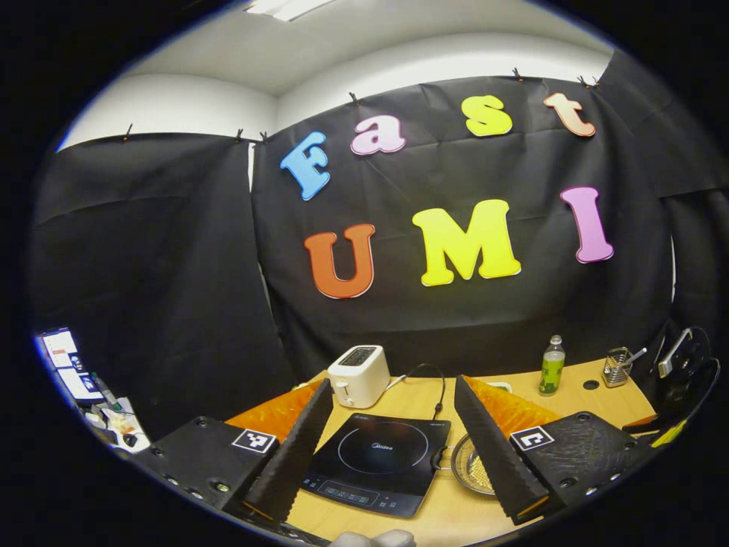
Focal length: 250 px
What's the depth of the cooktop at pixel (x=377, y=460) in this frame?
approx. 35.7cm

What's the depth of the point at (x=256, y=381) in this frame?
approx. 93.4cm

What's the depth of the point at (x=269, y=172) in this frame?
approx. 109.6cm

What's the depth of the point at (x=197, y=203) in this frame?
approx. 85.1cm

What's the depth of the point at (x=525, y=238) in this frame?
approx. 66.0cm

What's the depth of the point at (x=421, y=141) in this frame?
approx. 75.6cm

